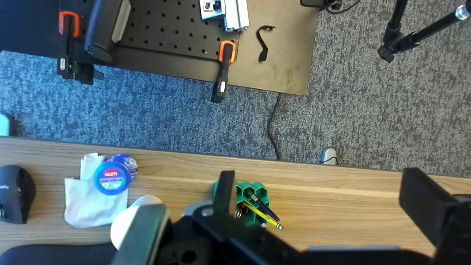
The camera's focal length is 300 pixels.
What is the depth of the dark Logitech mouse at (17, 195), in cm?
52.1
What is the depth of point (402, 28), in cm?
134.9
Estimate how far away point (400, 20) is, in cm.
51.3
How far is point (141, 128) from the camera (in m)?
1.26
